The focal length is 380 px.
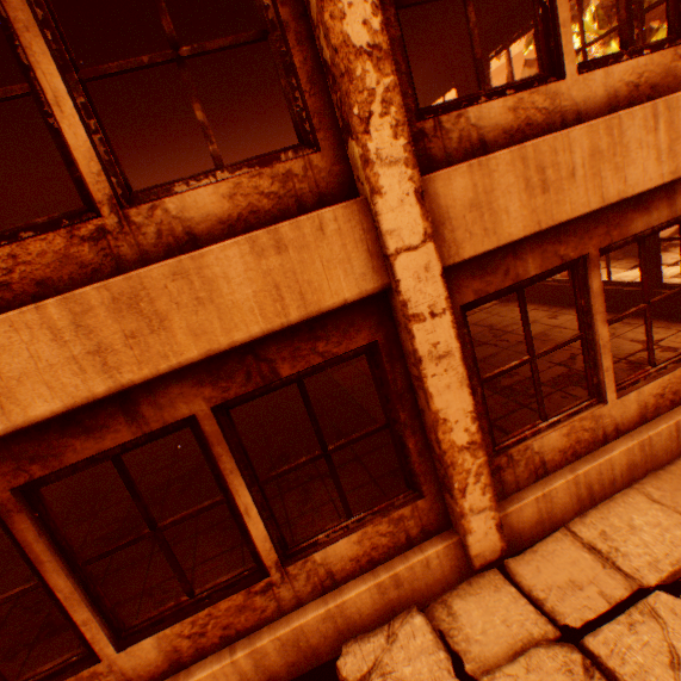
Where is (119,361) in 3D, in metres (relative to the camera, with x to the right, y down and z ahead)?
(-1.42, 0.14, 2.41)

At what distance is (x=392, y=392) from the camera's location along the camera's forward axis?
321 cm

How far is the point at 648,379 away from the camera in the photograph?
162 inches

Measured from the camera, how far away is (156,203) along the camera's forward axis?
2.42 m

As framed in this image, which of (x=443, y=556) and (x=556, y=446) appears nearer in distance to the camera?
(x=443, y=556)

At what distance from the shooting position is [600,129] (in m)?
3.16

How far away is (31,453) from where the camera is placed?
2.47 m

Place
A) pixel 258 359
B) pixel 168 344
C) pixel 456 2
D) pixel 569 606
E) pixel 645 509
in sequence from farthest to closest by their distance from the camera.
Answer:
pixel 456 2 > pixel 645 509 > pixel 569 606 > pixel 258 359 > pixel 168 344

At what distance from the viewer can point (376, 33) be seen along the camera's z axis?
244cm

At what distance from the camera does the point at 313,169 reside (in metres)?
2.67

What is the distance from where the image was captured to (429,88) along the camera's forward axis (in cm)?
922

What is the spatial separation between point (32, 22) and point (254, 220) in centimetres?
156

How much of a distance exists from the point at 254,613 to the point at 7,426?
2.40m

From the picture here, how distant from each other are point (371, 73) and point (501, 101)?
117cm

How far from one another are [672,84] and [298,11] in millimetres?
3323

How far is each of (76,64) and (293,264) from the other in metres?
1.72

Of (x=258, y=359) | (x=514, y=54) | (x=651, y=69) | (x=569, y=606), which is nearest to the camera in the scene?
(x=258, y=359)

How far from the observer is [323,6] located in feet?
7.60

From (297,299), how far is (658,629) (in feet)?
11.3

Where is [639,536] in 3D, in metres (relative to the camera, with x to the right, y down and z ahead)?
(2.61, 1.71, 3.42)

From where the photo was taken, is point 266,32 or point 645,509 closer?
point 266,32

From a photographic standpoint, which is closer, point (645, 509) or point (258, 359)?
point (258, 359)

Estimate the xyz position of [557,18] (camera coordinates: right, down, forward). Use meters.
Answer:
(1.67, -2.48, 3.01)
